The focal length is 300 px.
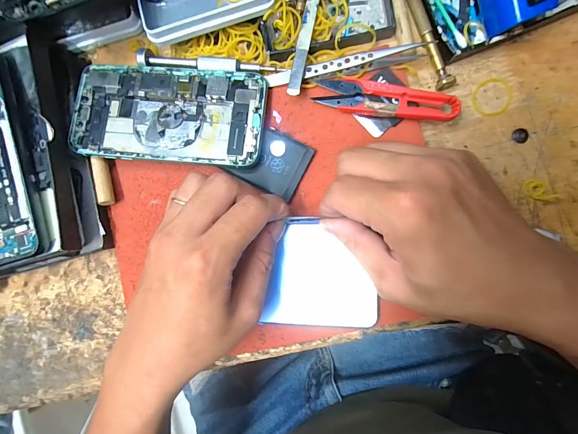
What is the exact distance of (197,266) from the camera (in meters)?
0.164

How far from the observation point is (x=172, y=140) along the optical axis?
234 millimetres

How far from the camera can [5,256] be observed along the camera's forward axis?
0.229m

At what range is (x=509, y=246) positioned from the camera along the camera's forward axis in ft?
0.477

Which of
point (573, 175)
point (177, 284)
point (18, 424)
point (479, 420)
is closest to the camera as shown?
point (177, 284)

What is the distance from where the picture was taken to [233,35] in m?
0.238

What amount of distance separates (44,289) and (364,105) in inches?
11.85

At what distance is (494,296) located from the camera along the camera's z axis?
5.68 inches

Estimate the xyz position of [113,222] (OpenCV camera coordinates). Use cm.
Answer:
(-14.4, 0.5, 24.8)

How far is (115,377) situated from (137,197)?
130 millimetres

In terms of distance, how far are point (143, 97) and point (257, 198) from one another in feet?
0.446

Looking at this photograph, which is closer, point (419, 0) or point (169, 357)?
point (169, 357)

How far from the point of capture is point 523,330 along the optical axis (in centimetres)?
15.1

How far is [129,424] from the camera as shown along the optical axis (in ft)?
0.591

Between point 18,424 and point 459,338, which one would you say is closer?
point 459,338

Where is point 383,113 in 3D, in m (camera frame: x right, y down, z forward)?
(0.068, -0.074, 0.219)

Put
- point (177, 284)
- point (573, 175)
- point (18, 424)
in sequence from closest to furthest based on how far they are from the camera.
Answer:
point (177, 284) → point (573, 175) → point (18, 424)

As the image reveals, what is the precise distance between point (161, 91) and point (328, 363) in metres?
0.353

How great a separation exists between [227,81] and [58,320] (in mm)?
241

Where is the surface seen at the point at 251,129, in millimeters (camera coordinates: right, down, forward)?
(-28, -66, 227)

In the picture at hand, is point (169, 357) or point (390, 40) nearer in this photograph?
point (169, 357)

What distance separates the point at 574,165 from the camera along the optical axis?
8.53 inches

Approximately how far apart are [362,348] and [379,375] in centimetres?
3.8
